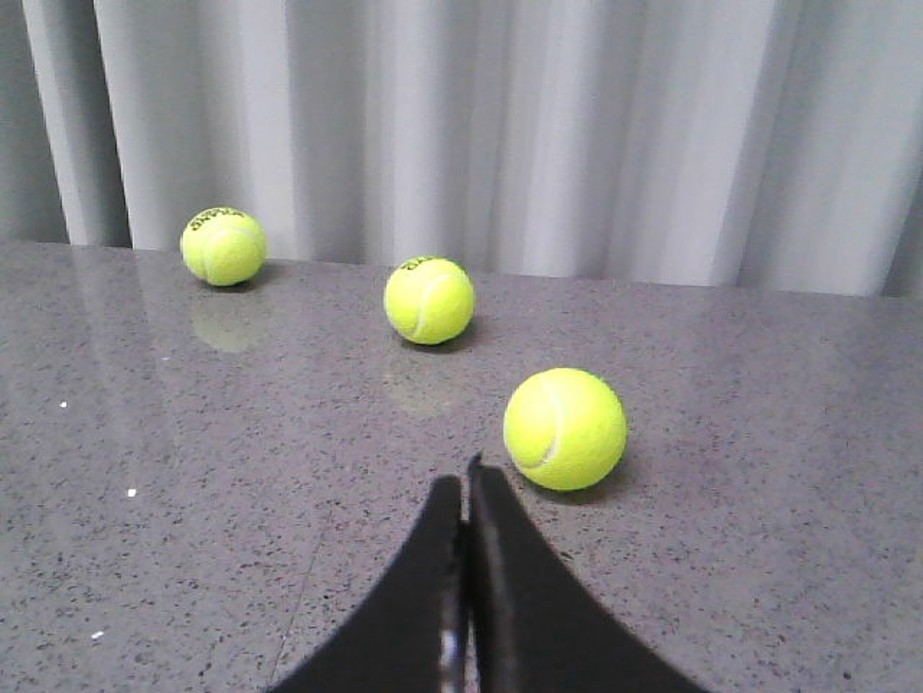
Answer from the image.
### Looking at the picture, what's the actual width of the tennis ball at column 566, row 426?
6.5 cm

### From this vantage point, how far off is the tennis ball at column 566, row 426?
36.2 cm

